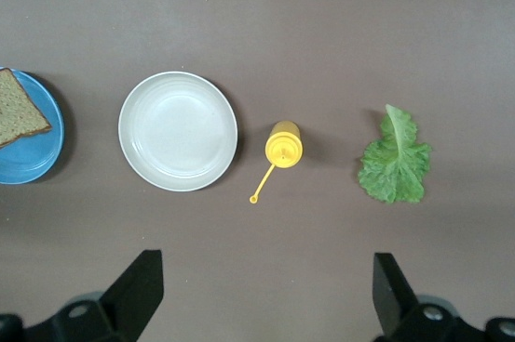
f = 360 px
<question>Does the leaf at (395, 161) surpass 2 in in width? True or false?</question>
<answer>true</answer>
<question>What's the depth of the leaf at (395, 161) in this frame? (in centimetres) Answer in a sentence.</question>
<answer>From the viewpoint of this photo, the leaf at (395, 161) is 58 cm away.</answer>
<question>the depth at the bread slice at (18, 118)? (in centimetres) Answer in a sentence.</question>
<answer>The bread slice at (18, 118) has a depth from the camera of 55 cm.</answer>
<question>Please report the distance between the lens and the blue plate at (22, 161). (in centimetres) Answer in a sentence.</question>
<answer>Seen from the camera, the blue plate at (22, 161) lies at a depth of 62 cm.</answer>
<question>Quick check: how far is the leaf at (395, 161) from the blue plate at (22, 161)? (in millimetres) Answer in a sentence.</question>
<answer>The blue plate at (22, 161) lies at a distance from the leaf at (395, 161) of about 637 mm.</answer>
